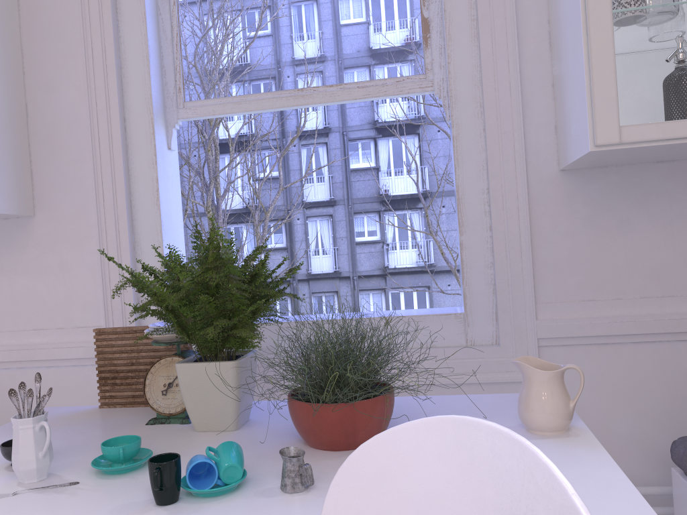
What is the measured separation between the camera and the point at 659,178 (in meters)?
1.79

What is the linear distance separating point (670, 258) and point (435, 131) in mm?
3567

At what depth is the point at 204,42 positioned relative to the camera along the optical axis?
2.16 metres

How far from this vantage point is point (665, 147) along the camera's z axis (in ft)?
4.84

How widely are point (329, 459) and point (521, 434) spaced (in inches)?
16.3

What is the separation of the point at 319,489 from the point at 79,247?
1449 mm

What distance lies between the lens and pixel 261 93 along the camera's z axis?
2.13m

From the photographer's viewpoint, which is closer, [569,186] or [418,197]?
[569,186]

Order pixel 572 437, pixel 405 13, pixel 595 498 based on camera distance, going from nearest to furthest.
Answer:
pixel 595 498, pixel 572 437, pixel 405 13

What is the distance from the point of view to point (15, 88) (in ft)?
6.80

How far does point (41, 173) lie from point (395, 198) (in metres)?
3.49

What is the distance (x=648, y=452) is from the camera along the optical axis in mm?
1816

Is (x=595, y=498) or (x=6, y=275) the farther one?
(x=6, y=275)

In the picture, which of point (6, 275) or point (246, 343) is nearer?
point (246, 343)

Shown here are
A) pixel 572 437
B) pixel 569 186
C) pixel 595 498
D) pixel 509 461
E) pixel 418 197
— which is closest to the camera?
pixel 509 461

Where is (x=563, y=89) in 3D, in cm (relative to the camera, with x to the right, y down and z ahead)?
(63, -48, 170)

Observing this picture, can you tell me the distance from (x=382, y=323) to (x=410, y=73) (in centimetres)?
86

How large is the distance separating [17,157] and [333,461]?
1598 millimetres

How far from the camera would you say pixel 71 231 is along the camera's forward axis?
6.91 ft

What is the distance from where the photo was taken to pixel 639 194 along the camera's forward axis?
1.80 m

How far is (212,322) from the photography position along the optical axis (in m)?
1.42

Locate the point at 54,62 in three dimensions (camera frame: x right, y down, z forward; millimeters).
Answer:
(-1022, -688, 2101)

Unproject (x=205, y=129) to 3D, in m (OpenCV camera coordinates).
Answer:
(-0.87, -0.81, 3.77)
